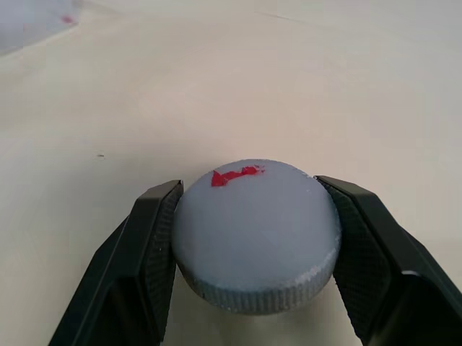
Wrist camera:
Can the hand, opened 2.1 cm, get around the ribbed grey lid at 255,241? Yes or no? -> No.
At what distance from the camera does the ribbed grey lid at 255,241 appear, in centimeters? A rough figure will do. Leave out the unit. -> 7
